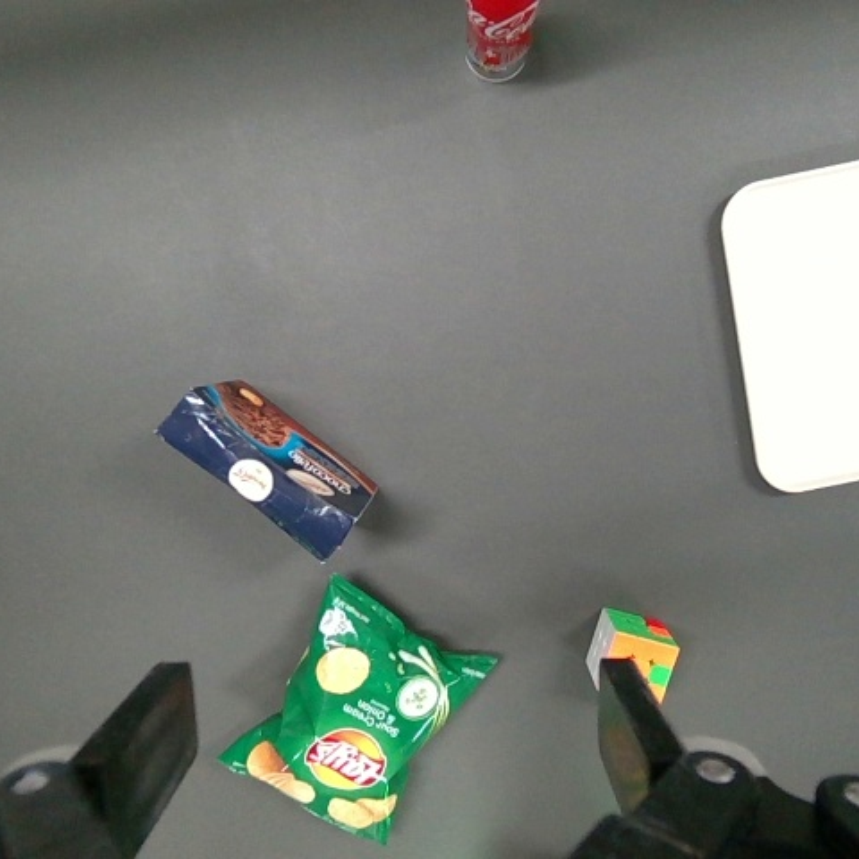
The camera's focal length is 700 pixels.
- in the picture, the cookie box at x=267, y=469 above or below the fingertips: above
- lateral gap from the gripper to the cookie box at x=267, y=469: left 11.6 cm
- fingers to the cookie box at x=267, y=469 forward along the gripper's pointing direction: 35.6 cm
